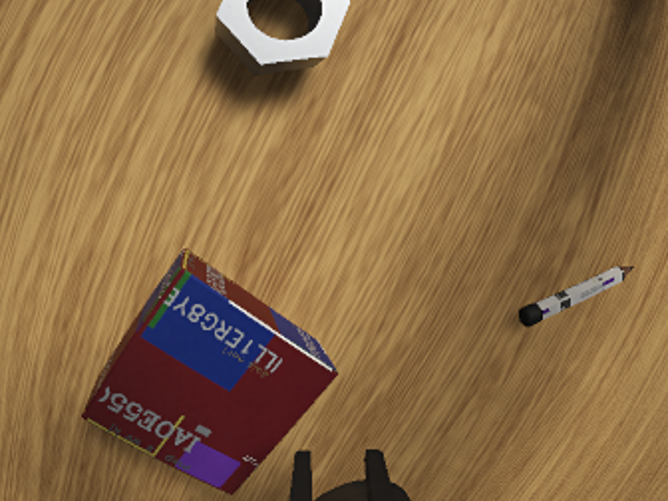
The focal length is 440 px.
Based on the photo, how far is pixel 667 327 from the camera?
0.836 feet

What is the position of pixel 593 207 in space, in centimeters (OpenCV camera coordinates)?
(13.8, -2.7, 20.8)

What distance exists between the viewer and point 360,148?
167 millimetres

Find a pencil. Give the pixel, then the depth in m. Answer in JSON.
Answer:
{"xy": [571, 295], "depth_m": 0.204}

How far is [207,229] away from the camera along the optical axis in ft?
0.52

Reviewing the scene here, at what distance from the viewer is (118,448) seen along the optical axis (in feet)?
0.54

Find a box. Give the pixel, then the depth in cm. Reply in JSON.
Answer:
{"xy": [207, 376], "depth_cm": 13.6}

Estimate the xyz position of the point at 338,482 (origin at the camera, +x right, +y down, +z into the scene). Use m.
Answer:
(0.003, 0.115, 0.199)

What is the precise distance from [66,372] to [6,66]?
0.405 ft

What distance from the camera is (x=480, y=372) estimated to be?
208 mm

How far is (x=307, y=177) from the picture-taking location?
6.46 inches

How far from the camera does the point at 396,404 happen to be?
197 mm

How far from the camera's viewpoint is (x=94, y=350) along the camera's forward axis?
15.3 centimetres
